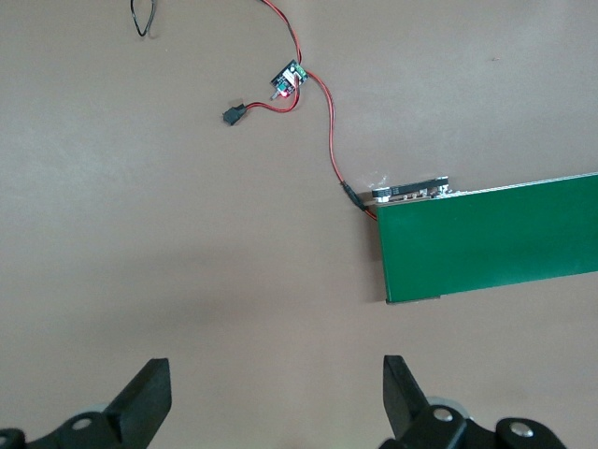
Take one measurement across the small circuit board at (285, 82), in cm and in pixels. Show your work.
Actual size ≈ 6.3 cm
Opposite edges: (272, 95), (302, 67)
Apparent size = √((302 − 272)² + (95 − 67)²) = 41 px
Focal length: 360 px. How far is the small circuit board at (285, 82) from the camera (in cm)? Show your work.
Depth = focal length × actual size ÷ apparent size = 360 × 6.3 ÷ 41 = 55.3 cm
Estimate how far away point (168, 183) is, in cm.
59.6
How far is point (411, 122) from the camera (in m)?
0.579
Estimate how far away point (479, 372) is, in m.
0.649
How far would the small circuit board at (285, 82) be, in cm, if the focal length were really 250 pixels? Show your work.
Depth = focal length × actual size ÷ apparent size = 250 × 6.3 ÷ 41 = 38.4 cm
